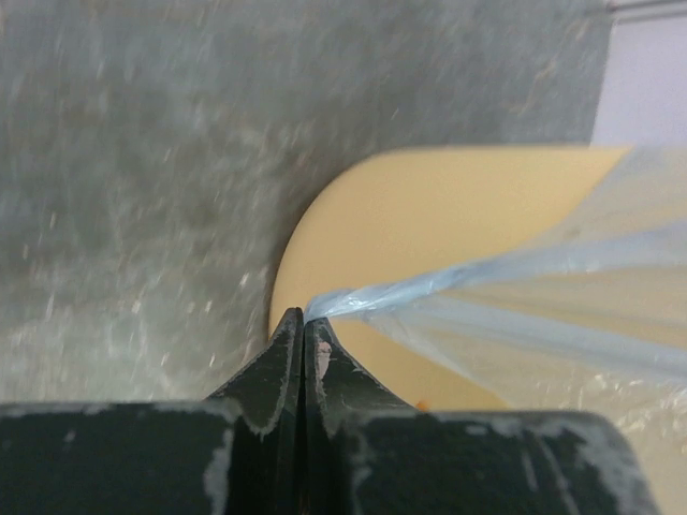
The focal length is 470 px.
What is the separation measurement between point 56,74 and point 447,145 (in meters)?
0.305

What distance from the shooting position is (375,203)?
251 millimetres

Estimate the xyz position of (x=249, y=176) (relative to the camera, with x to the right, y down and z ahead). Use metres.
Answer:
(-0.051, -0.044, 0.247)

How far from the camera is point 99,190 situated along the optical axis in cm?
18.8

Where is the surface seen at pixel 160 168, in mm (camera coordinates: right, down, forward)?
(-84, -41, 207)

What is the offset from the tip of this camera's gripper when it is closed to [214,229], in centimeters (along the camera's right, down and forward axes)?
(-5.4, -3.4, 8.8)

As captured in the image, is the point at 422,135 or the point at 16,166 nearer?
the point at 16,166

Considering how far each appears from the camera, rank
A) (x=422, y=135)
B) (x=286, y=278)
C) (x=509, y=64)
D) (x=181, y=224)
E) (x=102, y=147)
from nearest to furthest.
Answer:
1. (x=102, y=147)
2. (x=181, y=224)
3. (x=286, y=278)
4. (x=422, y=135)
5. (x=509, y=64)

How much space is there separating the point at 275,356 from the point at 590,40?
69.8 cm

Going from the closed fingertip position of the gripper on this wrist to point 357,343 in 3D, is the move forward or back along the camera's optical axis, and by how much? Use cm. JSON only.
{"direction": "forward", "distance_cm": 8.4}

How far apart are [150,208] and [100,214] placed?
0.075ft

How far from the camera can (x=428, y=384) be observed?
0.215 meters

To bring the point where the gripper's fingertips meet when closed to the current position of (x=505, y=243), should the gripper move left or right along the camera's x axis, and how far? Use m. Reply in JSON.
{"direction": "right", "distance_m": 0.086}

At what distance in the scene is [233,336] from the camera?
260 millimetres

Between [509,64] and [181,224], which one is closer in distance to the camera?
[181,224]

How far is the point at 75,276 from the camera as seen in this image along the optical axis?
0.615 ft

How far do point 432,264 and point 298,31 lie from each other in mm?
146

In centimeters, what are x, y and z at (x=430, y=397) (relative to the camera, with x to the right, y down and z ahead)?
(3.9, 6.3, 21.3)

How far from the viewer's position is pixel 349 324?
237 mm

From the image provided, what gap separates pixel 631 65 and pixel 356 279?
703 millimetres

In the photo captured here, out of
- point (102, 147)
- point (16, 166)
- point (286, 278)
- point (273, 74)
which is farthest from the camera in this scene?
point (286, 278)

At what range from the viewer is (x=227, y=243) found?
244 mm

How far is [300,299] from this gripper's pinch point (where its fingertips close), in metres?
0.112

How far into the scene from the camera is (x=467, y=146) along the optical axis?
1.403ft

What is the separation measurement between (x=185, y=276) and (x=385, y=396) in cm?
17.2

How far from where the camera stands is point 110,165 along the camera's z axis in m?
0.189
